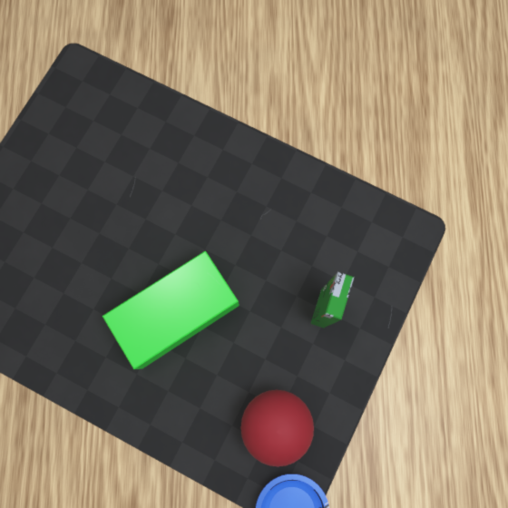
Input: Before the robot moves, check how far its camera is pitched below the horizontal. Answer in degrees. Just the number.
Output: 78
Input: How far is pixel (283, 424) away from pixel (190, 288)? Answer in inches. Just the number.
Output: 4.4
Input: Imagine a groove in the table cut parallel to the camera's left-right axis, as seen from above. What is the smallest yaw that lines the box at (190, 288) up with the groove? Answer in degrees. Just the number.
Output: 33
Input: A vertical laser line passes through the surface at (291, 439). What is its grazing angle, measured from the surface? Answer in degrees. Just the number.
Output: 67
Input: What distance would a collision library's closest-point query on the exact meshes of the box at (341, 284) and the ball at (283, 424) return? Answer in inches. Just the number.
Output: 2.0
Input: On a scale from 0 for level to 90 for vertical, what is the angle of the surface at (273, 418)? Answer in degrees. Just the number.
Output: 21
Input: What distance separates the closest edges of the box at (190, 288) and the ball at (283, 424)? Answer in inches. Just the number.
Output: 2.4
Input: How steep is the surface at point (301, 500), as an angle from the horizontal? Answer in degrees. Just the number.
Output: 0
